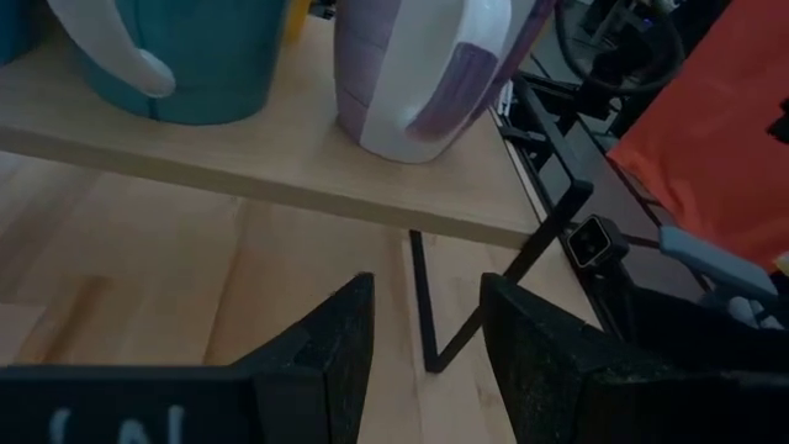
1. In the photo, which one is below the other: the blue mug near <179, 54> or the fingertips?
the fingertips
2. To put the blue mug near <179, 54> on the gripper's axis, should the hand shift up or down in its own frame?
up
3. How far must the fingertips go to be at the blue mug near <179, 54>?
12.3 centimeters
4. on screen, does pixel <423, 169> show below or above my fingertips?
above
